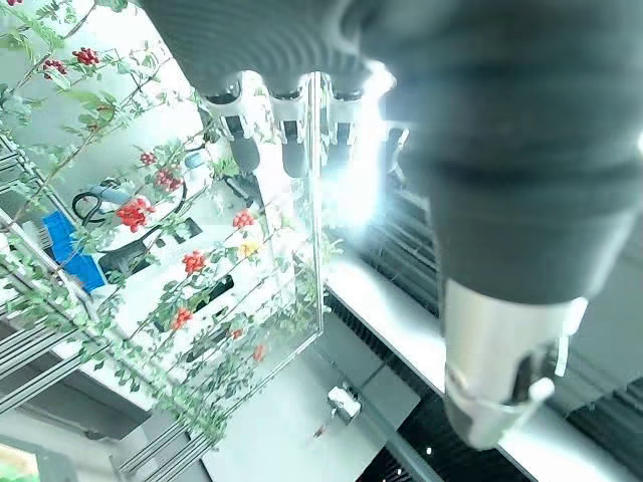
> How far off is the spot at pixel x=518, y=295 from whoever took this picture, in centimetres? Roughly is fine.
7 cm
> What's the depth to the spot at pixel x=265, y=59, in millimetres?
82 mm
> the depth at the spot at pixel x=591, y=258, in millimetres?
65 mm
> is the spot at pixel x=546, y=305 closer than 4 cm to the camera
no
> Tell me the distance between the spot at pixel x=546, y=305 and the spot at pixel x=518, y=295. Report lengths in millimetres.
7 mm
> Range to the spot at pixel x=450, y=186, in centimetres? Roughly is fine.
7 cm
